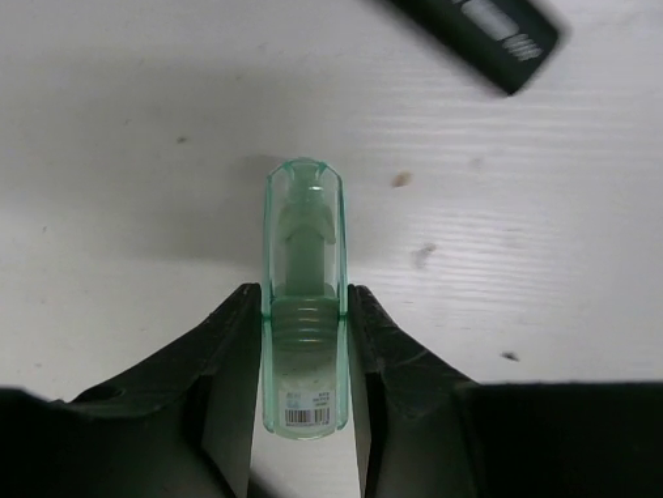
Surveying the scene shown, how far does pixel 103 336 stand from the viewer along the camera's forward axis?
0.619 ft

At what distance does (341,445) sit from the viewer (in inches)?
8.17

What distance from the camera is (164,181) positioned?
166mm

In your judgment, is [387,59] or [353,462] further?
[353,462]

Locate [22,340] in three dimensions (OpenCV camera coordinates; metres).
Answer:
(-0.116, 0.034, 0.189)

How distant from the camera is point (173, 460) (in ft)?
0.198

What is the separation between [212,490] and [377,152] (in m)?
0.112

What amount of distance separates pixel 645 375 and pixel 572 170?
0.089 m

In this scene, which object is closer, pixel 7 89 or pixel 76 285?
pixel 7 89

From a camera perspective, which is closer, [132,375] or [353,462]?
[132,375]

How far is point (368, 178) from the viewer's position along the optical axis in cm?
16.5

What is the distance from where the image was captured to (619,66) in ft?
0.498

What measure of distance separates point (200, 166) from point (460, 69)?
0.282ft

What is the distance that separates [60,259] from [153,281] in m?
0.033

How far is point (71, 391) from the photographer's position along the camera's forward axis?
0.198 m

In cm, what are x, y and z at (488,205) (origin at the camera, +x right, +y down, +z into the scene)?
(5.2, -1.4, 16.9)

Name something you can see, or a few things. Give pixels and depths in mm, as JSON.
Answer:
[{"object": "desk", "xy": [85, 102], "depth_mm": 156}, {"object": "green tube", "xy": [304, 226], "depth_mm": 138}]

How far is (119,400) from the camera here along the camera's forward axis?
68mm
